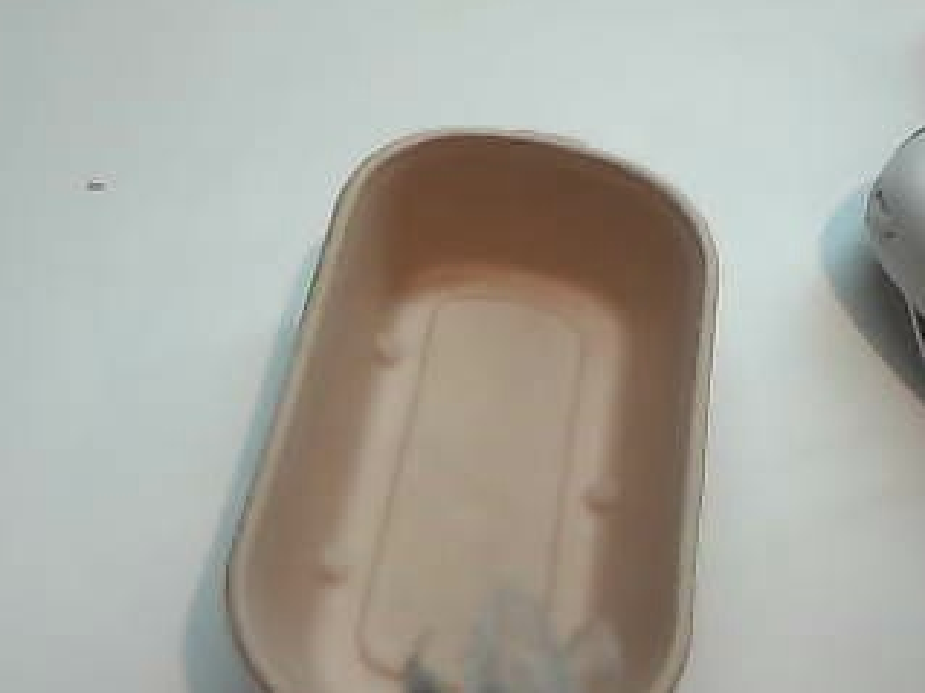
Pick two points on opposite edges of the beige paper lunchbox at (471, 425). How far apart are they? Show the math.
Real size ≈ 15.9 cm
Opposite edges: (451, 684), (495, 135)
Size in pixels = √((495 − 451)² + (684 − 135)²) = 551 px
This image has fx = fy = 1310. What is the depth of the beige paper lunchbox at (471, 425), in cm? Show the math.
Depth = focal length × real size ÷ size in pixels = 1310 × 15.9 ÷ 551 = 37.8 cm
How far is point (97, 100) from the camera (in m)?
0.448
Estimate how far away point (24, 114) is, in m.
0.439
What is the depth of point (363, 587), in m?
0.359
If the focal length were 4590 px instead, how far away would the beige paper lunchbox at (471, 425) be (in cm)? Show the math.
Depth = focal length × real size ÷ size in pixels = 4590 × 15.9 ÷ 551 = 132.5 cm
